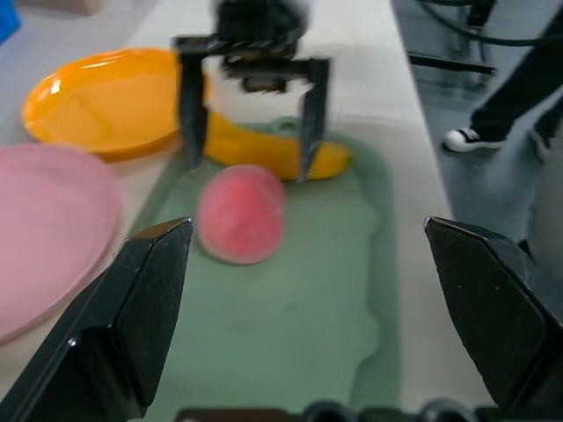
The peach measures 0.058 m across.
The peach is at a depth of 0.226 m.
